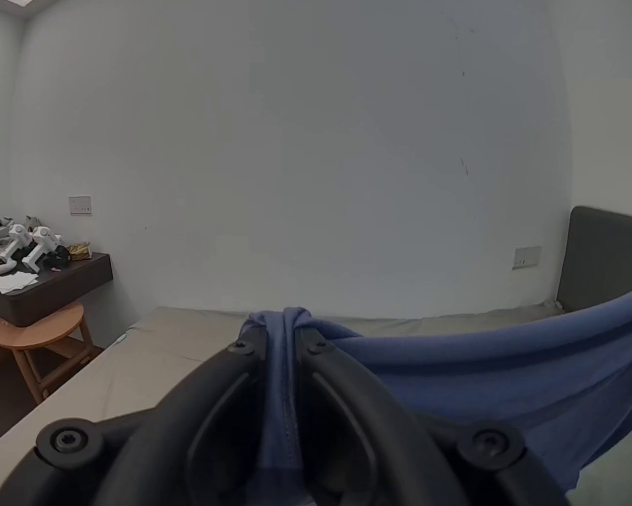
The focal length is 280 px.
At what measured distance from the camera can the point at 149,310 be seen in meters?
1.235

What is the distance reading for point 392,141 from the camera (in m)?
0.993

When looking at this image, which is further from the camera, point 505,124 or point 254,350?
point 505,124

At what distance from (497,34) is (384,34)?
0.567m

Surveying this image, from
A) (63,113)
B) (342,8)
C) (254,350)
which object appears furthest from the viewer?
(63,113)

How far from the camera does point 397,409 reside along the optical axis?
0.065 m

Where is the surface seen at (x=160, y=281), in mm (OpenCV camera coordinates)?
(-715, 156, 1184)

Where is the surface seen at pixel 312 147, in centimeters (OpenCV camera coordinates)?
(-0.8, -39.2, 100.4)

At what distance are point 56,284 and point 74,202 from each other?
51.7 cm

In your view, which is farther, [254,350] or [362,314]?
[362,314]

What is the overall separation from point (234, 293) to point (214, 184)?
0.471m

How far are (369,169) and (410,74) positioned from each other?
42.4cm

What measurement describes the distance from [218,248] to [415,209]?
2.661ft

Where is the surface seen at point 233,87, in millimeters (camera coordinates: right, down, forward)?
(-316, -641, 935)

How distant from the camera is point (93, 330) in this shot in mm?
1313

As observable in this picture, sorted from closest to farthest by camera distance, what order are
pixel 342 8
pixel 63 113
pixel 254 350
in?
pixel 254 350
pixel 342 8
pixel 63 113

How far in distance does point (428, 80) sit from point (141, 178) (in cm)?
128.4

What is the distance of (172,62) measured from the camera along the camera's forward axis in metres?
0.894

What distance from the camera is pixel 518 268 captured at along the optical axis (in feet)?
3.712

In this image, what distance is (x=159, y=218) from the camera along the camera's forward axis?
1.095 metres

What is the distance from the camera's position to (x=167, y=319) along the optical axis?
111.1cm

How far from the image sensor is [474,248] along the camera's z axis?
1107 millimetres

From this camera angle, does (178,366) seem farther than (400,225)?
No
